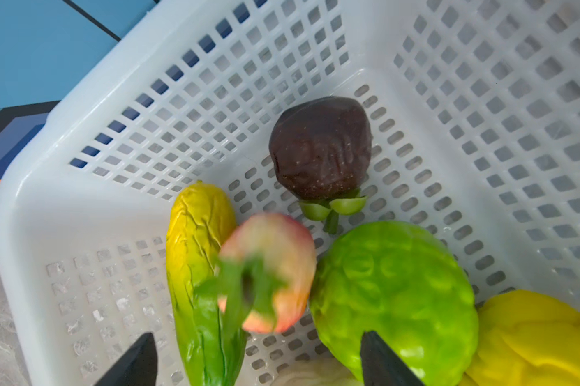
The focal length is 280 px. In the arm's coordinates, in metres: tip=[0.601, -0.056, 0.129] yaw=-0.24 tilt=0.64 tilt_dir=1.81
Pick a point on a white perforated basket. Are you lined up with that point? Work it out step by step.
White perforated basket: pixel (496, 55)
Spot straight below the gripper: (277, 316)
Gap right in the picture ~ 0.092 m
Gap up in the picture ~ 0.104 m
Picture right, in the arm's axes = (cos(yaw), sin(yaw)) = (cos(-0.24), sin(-0.24)) = (0.971, -0.238)
Picture up, in the arm's axes = (-sin(yaw), cos(yaw)) = (0.238, 0.971)
Move = gap right * picture right + gap up * picture up = 0.092 * (0.971, -0.238) + 0.104 * (0.238, 0.971) = (0.114, 0.079) m
Goal = tip + move = (0.601, -0.056) + (0.114, 0.079) = (0.715, 0.023) m
Length of the move = sqrt(0.114**2 + 0.079**2) = 0.139 m
Lined up (within 0.02 m)? 0.139 >= 0.02, so no
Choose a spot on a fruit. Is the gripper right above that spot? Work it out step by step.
Fruit: pixel (559, 380)
Spot straight below the gripper: (277, 316)
Gap right in the picture ~ 0.101 m
Gap up in the picture ~ -0.014 m
Picture right, in the arm's axes = (cos(yaw), sin(yaw)) = (cos(-0.24), sin(-0.24)) = (0.971, -0.238)
Picture up, in the arm's axes = (-sin(yaw), cos(yaw)) = (0.238, 0.971)
Move = gap right * picture right + gap up * picture up = 0.101 * (0.971, -0.238) + (-0.014) * (0.238, 0.971) = (0.095, -0.038) m
Goal = tip + move = (0.601, -0.056) + (0.095, -0.038) = (0.696, -0.094) m
Length of the move = sqrt(0.095**2 + (-0.038)**2) = 0.102 m
Lined up (within 0.02 m)? 0.102 >= 0.02, so no
